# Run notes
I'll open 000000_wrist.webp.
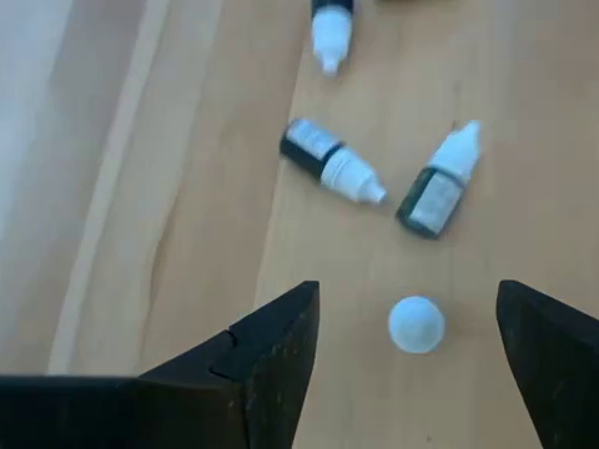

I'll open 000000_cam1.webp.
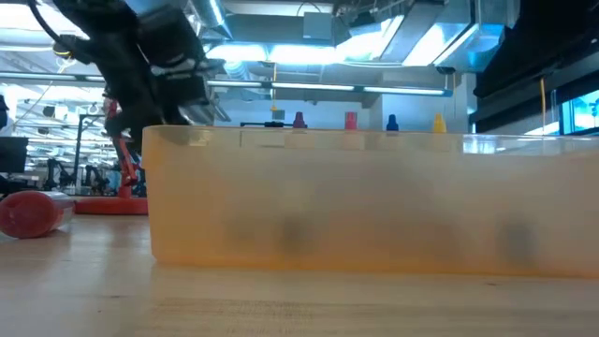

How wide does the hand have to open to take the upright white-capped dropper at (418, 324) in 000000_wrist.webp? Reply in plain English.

From the image, the width of the upright white-capped dropper at (418, 324) in 000000_wrist.webp is estimated at 1.8 cm.

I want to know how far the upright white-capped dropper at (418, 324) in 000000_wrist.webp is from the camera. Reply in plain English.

From the lens, the upright white-capped dropper at (418, 324) in 000000_wrist.webp is about 11.6 cm away.

